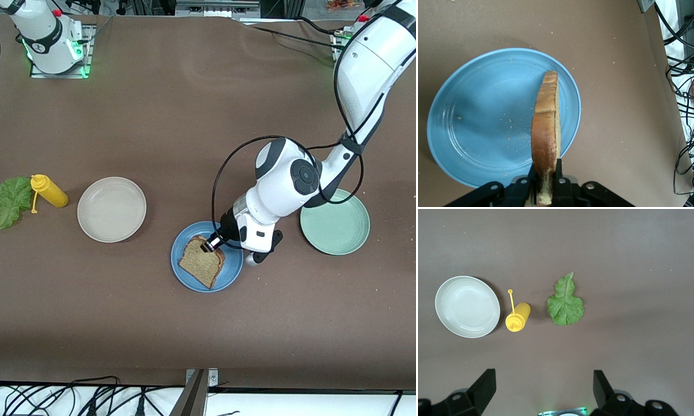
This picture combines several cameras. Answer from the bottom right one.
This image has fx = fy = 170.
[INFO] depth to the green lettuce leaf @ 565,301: 52.2cm
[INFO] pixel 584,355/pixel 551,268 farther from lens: pixel 584,355
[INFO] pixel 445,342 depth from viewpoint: 57.2cm
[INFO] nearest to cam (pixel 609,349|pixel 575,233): pixel 575,233
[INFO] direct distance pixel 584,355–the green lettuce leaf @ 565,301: 21.3cm
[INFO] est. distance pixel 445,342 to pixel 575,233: 56.3cm
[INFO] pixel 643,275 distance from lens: 52.2cm
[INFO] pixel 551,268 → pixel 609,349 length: 34.4cm
